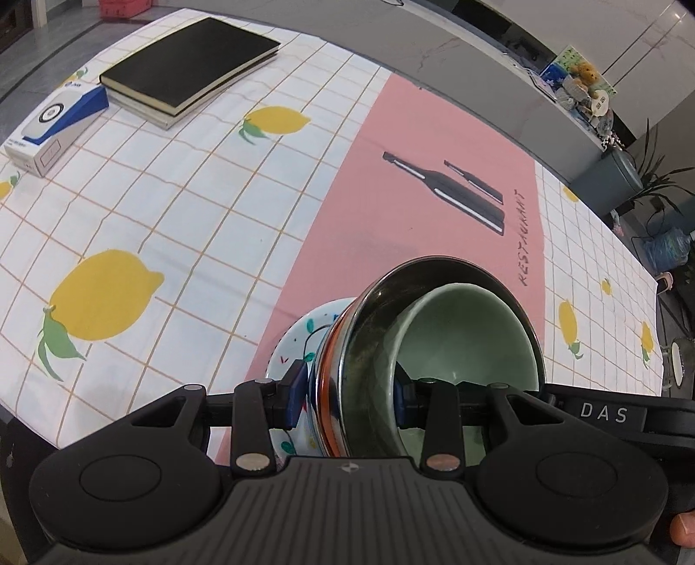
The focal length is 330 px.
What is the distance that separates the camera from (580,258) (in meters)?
0.424

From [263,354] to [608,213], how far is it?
1.870m

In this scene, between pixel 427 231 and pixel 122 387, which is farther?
pixel 427 231

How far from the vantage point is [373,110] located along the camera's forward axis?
1.211 ft

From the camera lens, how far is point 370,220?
0.299m

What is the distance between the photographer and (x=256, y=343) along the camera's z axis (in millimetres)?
224

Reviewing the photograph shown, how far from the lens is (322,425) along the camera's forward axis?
0.116 metres

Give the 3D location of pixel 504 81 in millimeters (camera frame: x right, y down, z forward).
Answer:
(676, -911, 1079)

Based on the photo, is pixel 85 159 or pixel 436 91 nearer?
pixel 85 159

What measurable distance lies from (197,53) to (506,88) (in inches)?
52.95

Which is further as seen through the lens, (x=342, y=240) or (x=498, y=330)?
(x=342, y=240)

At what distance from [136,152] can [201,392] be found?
0.895ft

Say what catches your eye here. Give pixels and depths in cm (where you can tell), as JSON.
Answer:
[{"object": "pink restaurant mat", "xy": [413, 209], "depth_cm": 32.3}, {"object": "lemon-print tablecloth", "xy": [174, 204], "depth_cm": 23.8}, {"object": "white fruit-patterned plate", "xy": [300, 339], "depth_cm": 20.8}, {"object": "blue-white box", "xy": [52, 122]}]

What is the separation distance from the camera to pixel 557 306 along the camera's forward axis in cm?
35.8

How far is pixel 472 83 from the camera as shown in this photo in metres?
1.144

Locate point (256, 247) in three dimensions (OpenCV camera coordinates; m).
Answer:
(-0.074, -0.034, 0.250)

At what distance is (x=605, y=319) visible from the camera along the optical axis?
399 mm

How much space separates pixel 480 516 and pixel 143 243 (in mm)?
265
